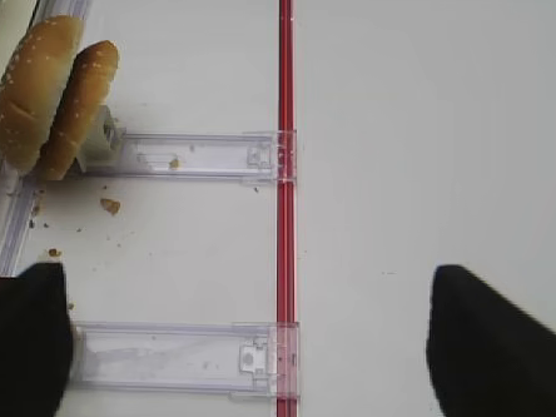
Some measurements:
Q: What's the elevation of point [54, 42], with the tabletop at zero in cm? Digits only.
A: 9.6
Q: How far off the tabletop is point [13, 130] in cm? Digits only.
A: 7.5
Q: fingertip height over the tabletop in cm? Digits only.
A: 21.9
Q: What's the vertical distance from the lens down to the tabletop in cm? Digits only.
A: 33.5
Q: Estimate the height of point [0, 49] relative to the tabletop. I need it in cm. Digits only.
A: 0.0
